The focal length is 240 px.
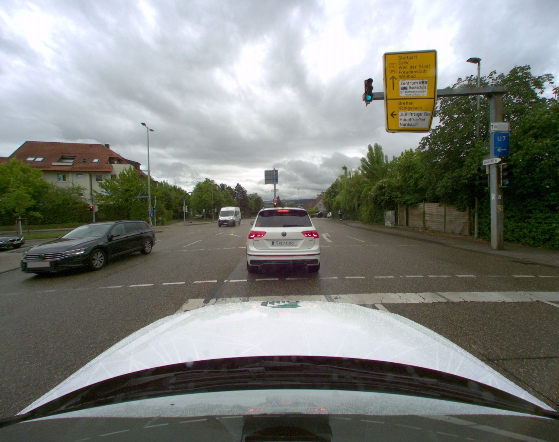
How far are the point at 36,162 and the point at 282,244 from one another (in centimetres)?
5077

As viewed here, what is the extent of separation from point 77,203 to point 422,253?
43.2m

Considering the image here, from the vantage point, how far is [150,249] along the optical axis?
10.5 m

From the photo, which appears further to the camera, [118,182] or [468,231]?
[118,182]

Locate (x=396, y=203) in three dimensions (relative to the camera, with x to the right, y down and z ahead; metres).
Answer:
(9.79, -1.45, 20.16)

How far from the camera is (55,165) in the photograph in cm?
3732

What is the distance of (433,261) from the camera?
24.2 ft

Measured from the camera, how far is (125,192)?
1393 inches

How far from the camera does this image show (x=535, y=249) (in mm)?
8982

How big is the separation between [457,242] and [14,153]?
2303 inches

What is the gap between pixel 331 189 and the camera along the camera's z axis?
158 feet

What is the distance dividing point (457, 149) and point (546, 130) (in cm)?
489

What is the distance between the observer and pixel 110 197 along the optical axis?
113 ft

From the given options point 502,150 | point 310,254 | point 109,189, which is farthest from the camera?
point 109,189

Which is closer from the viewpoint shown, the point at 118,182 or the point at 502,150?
the point at 502,150

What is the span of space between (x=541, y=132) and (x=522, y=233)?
4.06 metres

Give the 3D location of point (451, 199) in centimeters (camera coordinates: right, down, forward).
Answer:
(1012, -127, 1413)

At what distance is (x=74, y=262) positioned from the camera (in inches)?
278

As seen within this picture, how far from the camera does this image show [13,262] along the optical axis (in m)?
9.44

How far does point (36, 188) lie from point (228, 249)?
37.6m

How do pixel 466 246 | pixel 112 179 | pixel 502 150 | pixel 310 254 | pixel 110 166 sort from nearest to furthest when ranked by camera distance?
1. pixel 310 254
2. pixel 502 150
3. pixel 466 246
4. pixel 112 179
5. pixel 110 166

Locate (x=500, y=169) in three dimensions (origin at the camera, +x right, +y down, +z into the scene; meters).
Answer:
(8.38, -1.93, 9.09)

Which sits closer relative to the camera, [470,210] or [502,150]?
[502,150]
